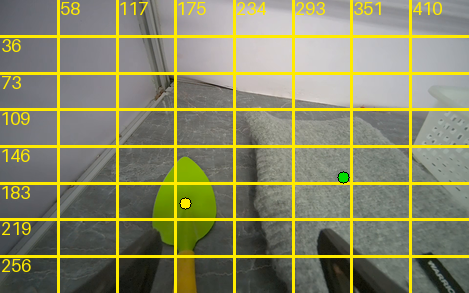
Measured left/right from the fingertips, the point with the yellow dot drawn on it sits 0.06m left.
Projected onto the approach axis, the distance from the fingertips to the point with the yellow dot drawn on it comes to 0.09m.
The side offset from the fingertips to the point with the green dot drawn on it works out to 0.13m right.
